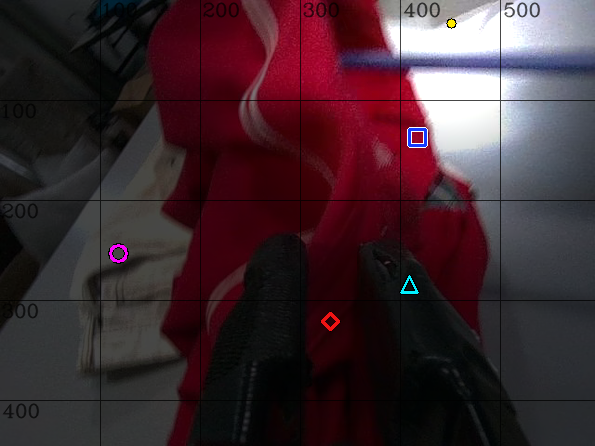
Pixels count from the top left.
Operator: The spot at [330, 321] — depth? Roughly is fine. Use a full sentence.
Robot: In camera coordinates, the spot at [330, 321] has a depth of 9 cm.
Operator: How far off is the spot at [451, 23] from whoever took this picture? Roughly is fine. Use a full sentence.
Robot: The range from the camera to the spot at [451, 23] is 33 cm.
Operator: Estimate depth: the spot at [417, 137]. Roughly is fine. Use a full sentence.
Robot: The distance between the lens and the spot at [417, 137] is 16 cm.
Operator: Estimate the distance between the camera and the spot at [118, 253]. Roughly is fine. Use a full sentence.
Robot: From the lens, the spot at [118, 253] is about 35 cm away.
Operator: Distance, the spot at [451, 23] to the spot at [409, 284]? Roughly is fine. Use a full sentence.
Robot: The distance separating the spot at [451, 23] and the spot at [409, 284] is roughly 34 cm.
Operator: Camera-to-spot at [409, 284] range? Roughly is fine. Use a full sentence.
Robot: As far as I can tell, the spot at [409, 284] is 7 cm from the camera.
